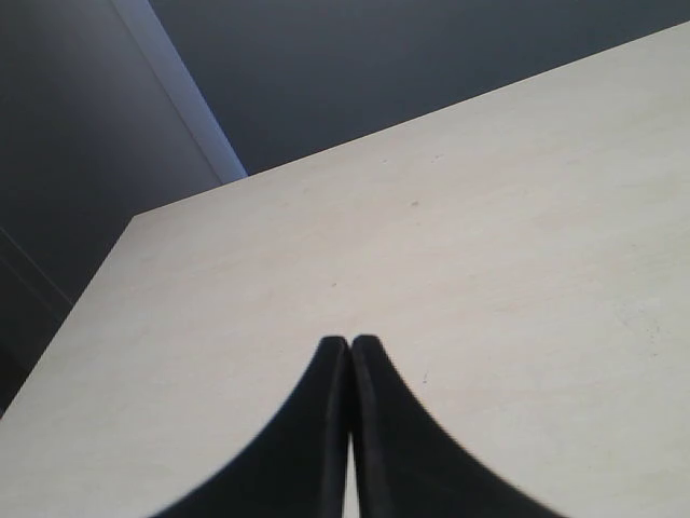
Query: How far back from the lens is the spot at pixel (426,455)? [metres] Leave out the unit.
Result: 0.071
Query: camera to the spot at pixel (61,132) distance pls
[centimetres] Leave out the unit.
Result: 103.4
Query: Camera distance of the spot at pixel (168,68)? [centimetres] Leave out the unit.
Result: 93.1
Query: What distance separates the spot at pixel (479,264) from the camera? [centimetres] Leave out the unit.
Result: 40.8
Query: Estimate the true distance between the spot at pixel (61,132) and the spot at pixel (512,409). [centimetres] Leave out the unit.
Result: 101.5
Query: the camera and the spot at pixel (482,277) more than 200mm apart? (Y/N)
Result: Y
